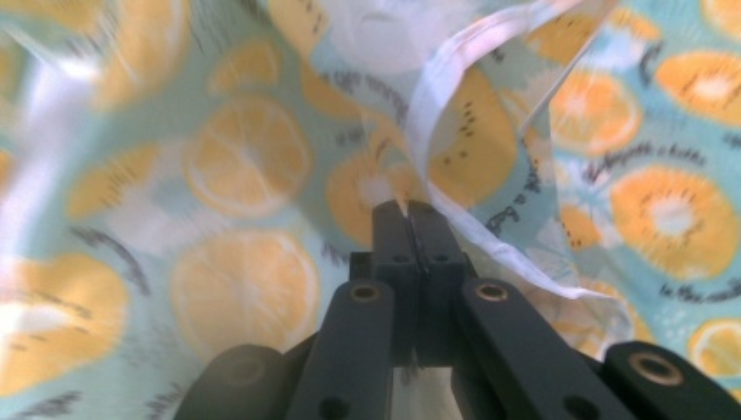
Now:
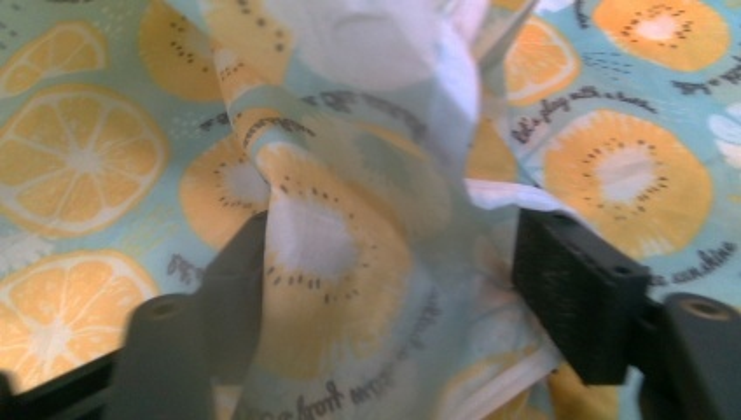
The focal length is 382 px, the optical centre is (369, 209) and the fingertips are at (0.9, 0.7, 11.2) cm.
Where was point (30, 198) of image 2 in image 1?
[211, 185]
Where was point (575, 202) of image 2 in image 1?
[632, 233]
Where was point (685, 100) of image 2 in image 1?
[730, 155]
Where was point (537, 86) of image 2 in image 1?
[601, 142]
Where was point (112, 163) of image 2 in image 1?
[270, 161]
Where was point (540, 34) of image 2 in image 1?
[607, 92]
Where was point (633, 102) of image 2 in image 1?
[684, 156]
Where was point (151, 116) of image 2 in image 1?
[300, 127]
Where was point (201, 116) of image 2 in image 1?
[336, 131]
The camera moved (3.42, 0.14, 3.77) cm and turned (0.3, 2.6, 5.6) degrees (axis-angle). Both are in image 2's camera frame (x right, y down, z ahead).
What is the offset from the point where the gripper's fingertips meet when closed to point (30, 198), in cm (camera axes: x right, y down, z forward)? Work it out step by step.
Same point in image 1: (211, 185)
Lens distortion: small
Corrected for the turn = (211, 185) rotated by (-0.3, -2.6, -5.6) degrees = (189, 203)
Disparity in x = 189 − 30 = 159 px
Pixels from centre = 189 − 369 = -180 px
Depth = (focal length × move right − pixels from centre × move ahead) ÷ disparity = (382 × 3.42 − (-180) × 3.77) ÷ 159 = (1306.44 − (-678.6)) ÷ 159 = 1985.04 ÷ 159 = 12.5 cm
Right of the camera = (x − centre x) × depth ÷ focal length = (30 − 369) × 12.5 ÷ 382 = -11.1 cm
Down from the camera = (y − centre y) × depth ÷ focal length = (198 − 209) × 12.5 ÷ 382 = -0.4 cm
Offset = (right, down, depth) − fingertips = (-11.1, -0.4, 12.5) − (0.9, 0.7, 11.2) = (-12.0, -1.1, 1.3) cm
Between the fingers? no
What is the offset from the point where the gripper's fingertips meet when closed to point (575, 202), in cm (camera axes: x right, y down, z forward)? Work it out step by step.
Same point in image 1: (632, 233)
Lens distortion: small, but the point shifts too little to triangulate reliably
Estimated depth ≈ 11.7 cm
Right of the camera = (x − centre x) × depth ÷ focal length = (575 − 369) × 11.7 ÷ 382 = 6.3 cm
Down from the camera = (y − centre y) × depth ÷ focal length = (202 − 209) × 11.7 ÷ 382 = -0.2 cm
Offset = (right, down, depth) − fingertips = (6.3, -0.2, 11.7) − (0.9, 0.7, 11.2) = (5.4, -0.9, 0.5) cm
Between the fingers? no
